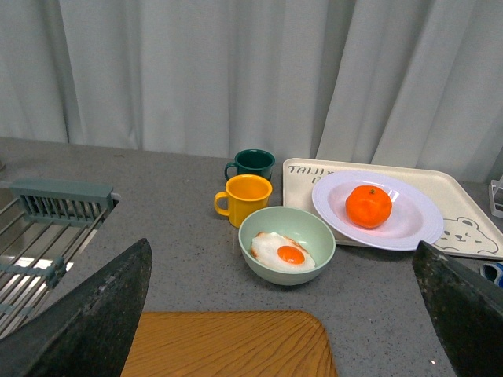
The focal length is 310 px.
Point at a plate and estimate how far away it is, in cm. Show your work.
Location: (414, 221)
Edges: (312, 194), (443, 226)
Size in the image = √((443 − 312)² + (226 − 194)²) = 135 px
True size ≈ 22.6 cm
Distance from the camera = focal length × true size / size in the image = 310 × 22.6 / 135 = 51.9 cm
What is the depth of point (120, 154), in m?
0.749
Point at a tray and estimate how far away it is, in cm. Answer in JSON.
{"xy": [470, 236], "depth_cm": 55.7}
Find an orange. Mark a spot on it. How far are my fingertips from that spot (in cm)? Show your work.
Where the fingertips would meet: at (282, 250), depth ≈ 10.2 cm
Orange: at (369, 204), depth ≈ 51.9 cm
Ahead = object depth − fingertip depth = 51.9 − 10.2 = 41.7 cm
Right of the fingertips ≈ 18.7 cm
Down from the fingertips ≈ 0.1 cm
Distance = √(ahead² + right² + down²) = √(41.7² + 18.7² + 0.1²) = 45.7 cm
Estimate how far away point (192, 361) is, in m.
0.331
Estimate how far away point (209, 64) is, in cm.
63.1
